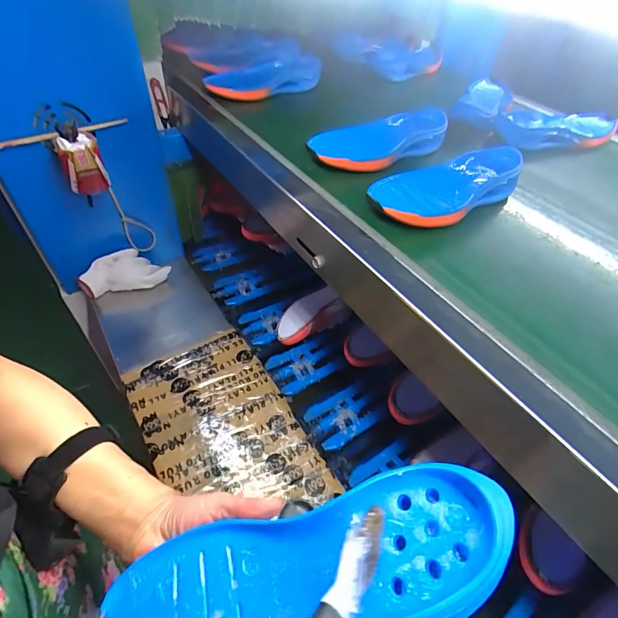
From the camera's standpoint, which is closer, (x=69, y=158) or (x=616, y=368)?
(x=616, y=368)

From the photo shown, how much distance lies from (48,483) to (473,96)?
0.930 meters

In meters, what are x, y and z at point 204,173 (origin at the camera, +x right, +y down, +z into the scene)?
(-0.257, -0.333, 0.902)

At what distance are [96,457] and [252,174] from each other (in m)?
0.403

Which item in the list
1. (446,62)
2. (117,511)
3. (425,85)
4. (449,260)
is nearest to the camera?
(117,511)

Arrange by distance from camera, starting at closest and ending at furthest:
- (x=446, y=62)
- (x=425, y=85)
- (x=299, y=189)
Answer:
(x=299, y=189) < (x=446, y=62) < (x=425, y=85)

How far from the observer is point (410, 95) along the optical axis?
100.5 centimetres

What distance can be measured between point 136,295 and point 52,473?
61.1 cm

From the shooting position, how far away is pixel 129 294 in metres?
0.851

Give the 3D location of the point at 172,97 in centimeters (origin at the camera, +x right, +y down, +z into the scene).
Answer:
(-26.4, -41.0, 71.4)

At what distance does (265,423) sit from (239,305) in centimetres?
33.2

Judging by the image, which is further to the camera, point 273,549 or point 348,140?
point 348,140

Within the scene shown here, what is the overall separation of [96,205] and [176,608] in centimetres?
73.7

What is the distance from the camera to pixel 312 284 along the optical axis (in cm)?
90.9

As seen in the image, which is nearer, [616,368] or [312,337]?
[616,368]

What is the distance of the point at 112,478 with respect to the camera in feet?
1.024

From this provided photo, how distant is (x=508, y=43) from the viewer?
0.793 m

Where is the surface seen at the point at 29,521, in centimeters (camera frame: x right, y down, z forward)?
(-24.1, 18.3, 31.7)

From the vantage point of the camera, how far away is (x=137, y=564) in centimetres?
25.6

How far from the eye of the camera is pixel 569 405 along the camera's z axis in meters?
0.301

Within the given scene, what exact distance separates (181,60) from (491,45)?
0.664m

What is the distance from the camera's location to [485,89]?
0.778 meters

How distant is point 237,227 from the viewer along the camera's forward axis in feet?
3.290
